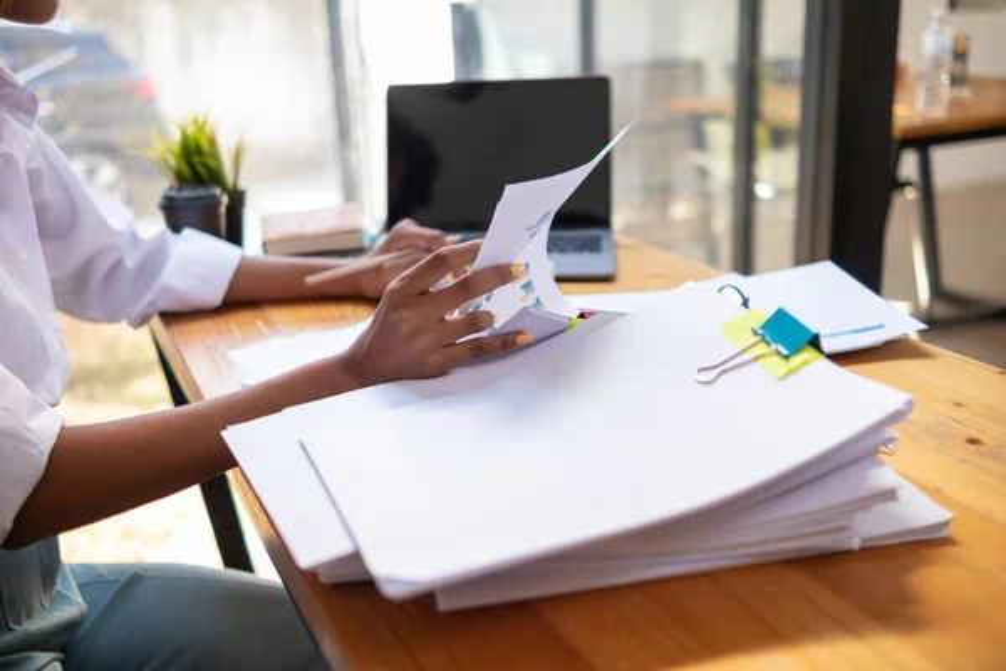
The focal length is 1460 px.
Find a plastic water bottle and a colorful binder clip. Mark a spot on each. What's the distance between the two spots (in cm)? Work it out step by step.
Plastic water bottle: at (936, 64), depth ≈ 285.9 cm
Colorful binder clip: at (772, 336), depth ≈ 92.7 cm
Difference in the image plane ≈ 86.0 cm
Depth difference = 285.9 - 92.7 = 193.2 cm
Straight-line distance = √(difference in the image plane² + depth difference²) = √(86.0² + 193.2²) = 211.5 cm
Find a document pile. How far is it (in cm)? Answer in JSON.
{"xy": [597, 442], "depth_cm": 85.6}
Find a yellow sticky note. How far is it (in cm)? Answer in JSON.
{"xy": [767, 361], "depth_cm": 91.5}
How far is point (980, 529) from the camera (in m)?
0.86
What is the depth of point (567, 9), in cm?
287.0
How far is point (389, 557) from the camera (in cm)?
77.0
